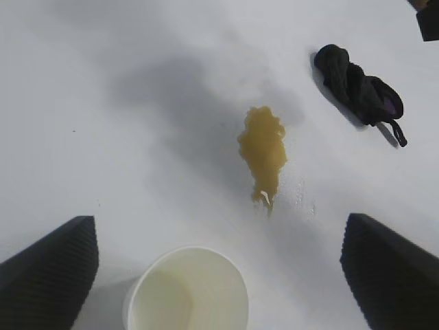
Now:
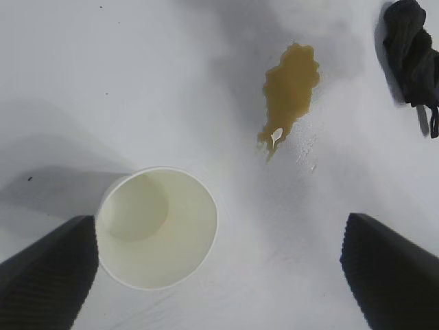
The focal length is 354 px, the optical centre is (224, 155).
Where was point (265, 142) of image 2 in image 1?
[260, 200]
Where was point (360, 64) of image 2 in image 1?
[313, 107]
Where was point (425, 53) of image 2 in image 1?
[361, 81]
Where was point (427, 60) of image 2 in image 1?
[366, 85]
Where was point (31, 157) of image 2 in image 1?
hidden
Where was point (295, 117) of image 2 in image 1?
[278, 169]
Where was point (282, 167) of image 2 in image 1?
[284, 218]
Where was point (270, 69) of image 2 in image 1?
[239, 135]
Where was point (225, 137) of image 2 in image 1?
[222, 207]
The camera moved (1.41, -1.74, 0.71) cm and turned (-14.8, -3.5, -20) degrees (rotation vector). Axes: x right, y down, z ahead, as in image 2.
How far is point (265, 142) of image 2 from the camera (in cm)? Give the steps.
Same point in image 1: (260, 200)
Lens distortion: small
Corrected for the turn = (260, 200) rotated by (14.8, 3.5, 20) degrees = (280, 123)
Shift in y = 123 - 142 = -19 px
Pixels from centre = 123 - 155 = -32 px
Depth = (focal length * move down - pixels from centre * move ahead) / shift = (354 * (-1.74) - (-32) * 0.71) / (-19) = (-615.96 - (-22.72)) / (-19) = -593.24 / (-19) = 31.2 cm
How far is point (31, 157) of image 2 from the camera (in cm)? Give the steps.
Same point in image 1: hidden, so can't triangulate
Estimated depth ~ 24.0 cm
